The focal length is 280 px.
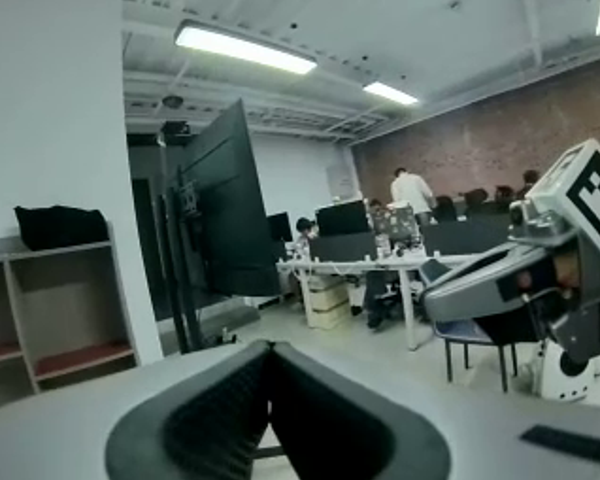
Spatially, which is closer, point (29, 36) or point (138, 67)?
point (29, 36)

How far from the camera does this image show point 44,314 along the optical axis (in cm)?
56.7

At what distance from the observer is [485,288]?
7.40 inches

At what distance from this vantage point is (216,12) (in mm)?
1689

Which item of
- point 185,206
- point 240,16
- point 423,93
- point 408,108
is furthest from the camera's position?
point 408,108

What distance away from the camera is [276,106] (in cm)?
328.1

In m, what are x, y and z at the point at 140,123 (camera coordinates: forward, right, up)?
(2.723, -1.799, 1.300)

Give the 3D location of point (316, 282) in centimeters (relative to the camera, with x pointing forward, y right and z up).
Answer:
(315.7, 18.0, -47.1)

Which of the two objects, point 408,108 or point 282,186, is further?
point 408,108

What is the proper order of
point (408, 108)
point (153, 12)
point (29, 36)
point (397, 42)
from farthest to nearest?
point (408, 108), point (397, 42), point (153, 12), point (29, 36)

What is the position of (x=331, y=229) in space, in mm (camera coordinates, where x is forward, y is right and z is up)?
(2820, 310, 101)

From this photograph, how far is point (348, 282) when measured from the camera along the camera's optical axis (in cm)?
337.0

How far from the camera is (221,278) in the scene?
1.20m

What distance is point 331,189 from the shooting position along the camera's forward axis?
4.74 meters

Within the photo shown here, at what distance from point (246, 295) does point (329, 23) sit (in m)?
2.43

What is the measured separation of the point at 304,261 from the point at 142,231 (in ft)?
6.52

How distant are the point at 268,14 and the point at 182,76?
3.144ft

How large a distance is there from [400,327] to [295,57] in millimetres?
2637

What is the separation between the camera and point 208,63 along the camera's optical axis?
221.5 cm

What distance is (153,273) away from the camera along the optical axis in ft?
10.46

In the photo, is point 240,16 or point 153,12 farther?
point 240,16

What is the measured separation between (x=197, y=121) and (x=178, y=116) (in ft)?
0.84

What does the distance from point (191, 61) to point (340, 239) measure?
7.036ft
